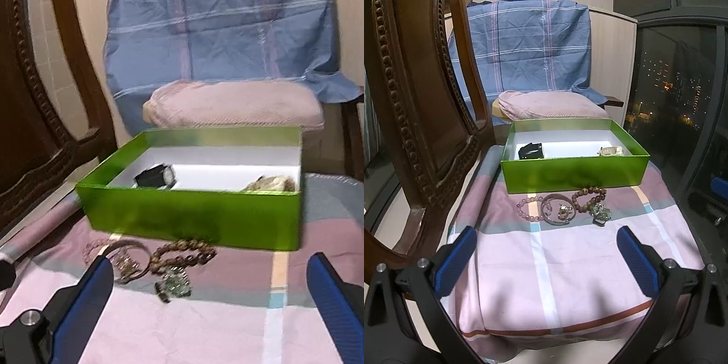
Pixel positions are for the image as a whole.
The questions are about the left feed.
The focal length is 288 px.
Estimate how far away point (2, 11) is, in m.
0.267
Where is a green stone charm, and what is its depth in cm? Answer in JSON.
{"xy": [175, 282], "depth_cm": 27.0}
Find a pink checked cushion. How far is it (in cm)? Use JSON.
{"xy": [216, 345], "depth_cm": 21.0}
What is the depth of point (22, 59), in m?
0.313
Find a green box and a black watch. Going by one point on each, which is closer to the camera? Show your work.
Green box: pixel (189, 214), depth ≈ 30.6 cm
Black watch: pixel (157, 175), depth ≈ 44.4 cm
Depths: 30.6 < 44.4
Closer to the camera: green box
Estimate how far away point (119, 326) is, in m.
0.232
